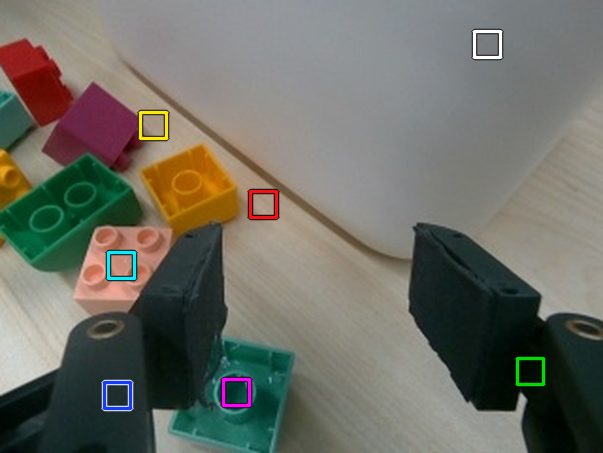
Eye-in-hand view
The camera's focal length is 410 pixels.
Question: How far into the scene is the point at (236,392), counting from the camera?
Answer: Approximately 13.2 cm.

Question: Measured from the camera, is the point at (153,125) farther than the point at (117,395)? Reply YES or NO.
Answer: YES.

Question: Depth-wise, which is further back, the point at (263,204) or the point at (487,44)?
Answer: The point at (263,204) is the farther one.

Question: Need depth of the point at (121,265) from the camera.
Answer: Depth: 15.0 cm.

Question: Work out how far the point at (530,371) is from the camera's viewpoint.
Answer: The point at (530,371) sits about 7.2 cm away.

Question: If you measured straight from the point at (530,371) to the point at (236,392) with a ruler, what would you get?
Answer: Roughly 9.0 cm in a straight line.

